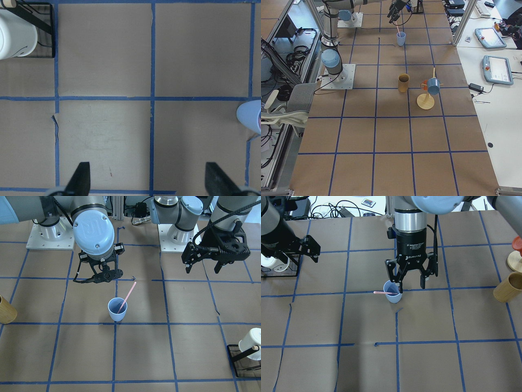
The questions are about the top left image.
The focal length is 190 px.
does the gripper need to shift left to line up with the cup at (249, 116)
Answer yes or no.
no
